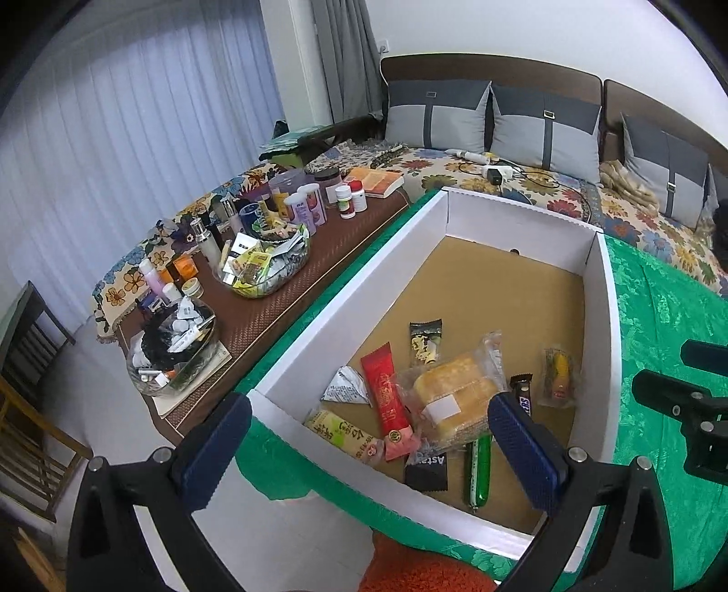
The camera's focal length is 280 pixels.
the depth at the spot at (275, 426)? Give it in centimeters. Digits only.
21.3

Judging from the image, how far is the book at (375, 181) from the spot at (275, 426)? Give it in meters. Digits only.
0.882

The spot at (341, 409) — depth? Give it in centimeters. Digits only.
31.7

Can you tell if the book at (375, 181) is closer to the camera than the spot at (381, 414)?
No

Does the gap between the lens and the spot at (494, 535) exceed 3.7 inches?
Yes

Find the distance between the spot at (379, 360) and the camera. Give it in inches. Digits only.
13.2

